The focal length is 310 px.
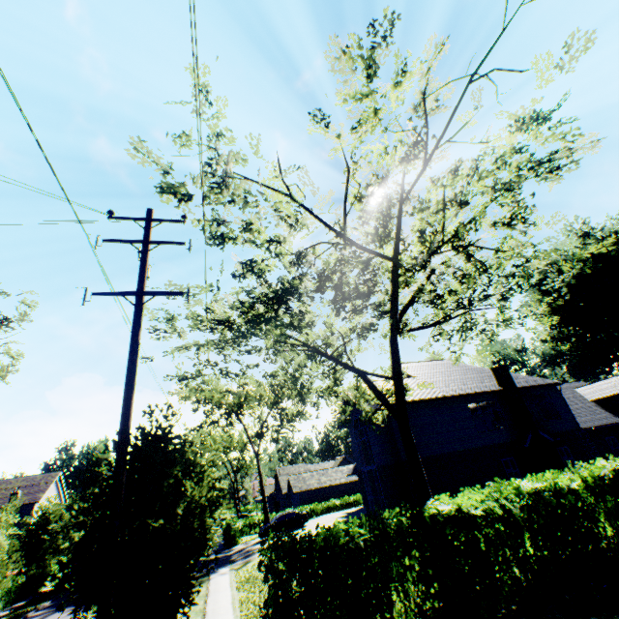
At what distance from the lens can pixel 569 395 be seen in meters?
28.8

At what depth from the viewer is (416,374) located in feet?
83.7

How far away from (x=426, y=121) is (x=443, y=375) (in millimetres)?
22066

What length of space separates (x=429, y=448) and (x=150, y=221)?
19817 millimetres

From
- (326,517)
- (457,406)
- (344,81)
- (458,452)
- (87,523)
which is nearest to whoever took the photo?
(87,523)

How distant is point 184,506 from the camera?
7.50 meters

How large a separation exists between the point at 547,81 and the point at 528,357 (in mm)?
77846

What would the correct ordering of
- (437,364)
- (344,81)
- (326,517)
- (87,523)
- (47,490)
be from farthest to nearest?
(47,490)
(326,517)
(437,364)
(344,81)
(87,523)

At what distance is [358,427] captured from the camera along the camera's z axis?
2373cm

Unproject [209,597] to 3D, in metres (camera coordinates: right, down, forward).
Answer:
(-5.13, 14.74, 15.85)

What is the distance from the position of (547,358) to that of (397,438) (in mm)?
67796

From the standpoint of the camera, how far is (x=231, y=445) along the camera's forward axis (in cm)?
5616

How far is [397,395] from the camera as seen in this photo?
11391mm

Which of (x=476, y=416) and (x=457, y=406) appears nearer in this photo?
(x=457, y=406)

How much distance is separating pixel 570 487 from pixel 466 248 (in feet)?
28.1

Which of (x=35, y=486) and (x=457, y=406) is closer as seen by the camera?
(x=457, y=406)

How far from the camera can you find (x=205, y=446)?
48.6m

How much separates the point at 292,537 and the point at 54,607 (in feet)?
80.4

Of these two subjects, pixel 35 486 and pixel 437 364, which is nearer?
pixel 437 364

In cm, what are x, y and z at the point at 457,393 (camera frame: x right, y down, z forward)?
(1057, 596, 2203)

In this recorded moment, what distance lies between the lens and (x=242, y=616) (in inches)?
500

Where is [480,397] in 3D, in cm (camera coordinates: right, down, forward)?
(1238, 642, 2245)

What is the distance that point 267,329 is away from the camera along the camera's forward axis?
38.3ft
